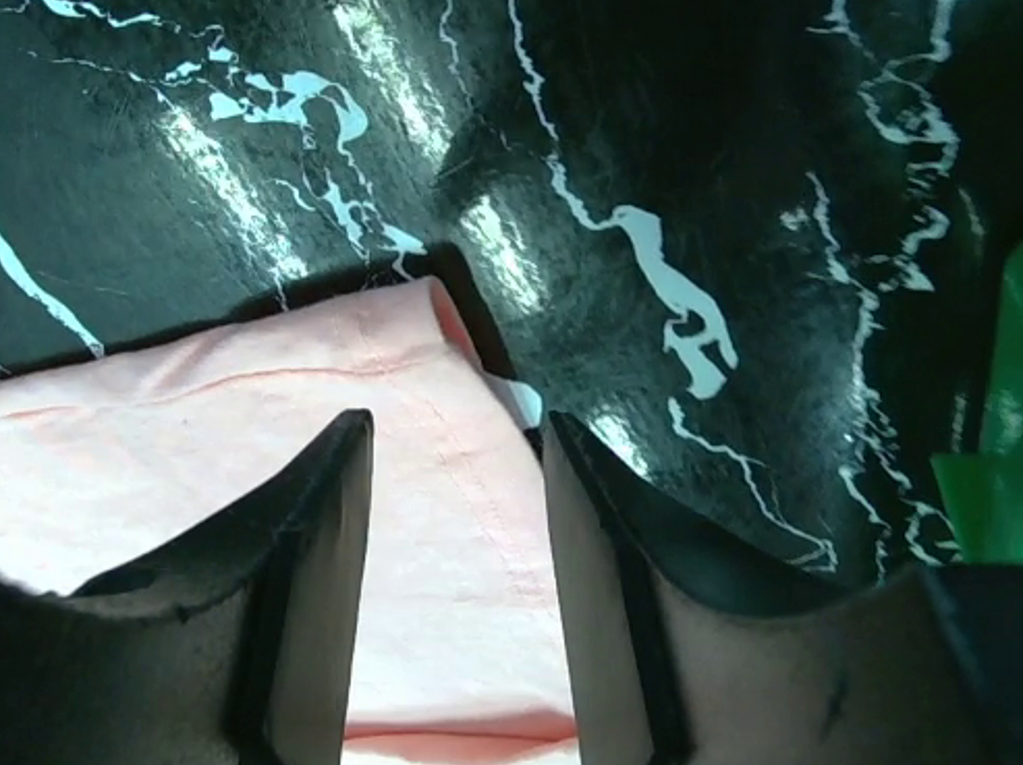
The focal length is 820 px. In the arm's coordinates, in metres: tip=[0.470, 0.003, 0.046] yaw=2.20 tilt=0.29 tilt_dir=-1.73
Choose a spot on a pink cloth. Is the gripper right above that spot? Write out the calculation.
Pink cloth: at (48, 477)
Where the gripper would land: (488, 314)
Offset right in the picture ≈ -0.140 m
Offset up in the picture ≈ -0.086 m
Picture right, in the arm's axes = (cos(yaw), sin(yaw)) = (cos(2.20), sin(2.20)) = (-0.589, 0.808)
Picture up, in the arm's axes = (-sin(yaw), cos(yaw)) = (-0.808, -0.589)
Move = offset right × picture right + offset up × picture up = -0.140 × (-0.589, 0.808) + (-0.086) × (-0.808, -0.589) = (0.152, -0.062) m
Goal = tip + move = (0.470, 0.003) + (0.152, -0.062) = (0.622, -0.059) m
Distance to move = √(0.152² + (-0.062)²) = 0.164 m
Lined up (within 0.02 m)? 0.164 ≥ 0.02, so no
